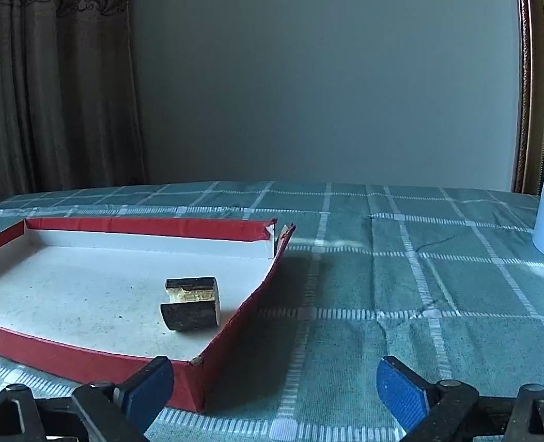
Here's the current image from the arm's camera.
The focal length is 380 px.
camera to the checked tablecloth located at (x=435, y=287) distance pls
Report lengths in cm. approximately 28.5 centimetres
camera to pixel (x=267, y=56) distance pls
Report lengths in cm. approximately 108.5 centimetres
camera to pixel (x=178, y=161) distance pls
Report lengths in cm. approximately 132.7 centimetres
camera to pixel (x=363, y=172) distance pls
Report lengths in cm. approximately 108.4 centimetres
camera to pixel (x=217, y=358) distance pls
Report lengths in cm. approximately 19.6 centimetres
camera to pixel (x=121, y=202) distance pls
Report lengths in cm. approximately 56.3 centimetres
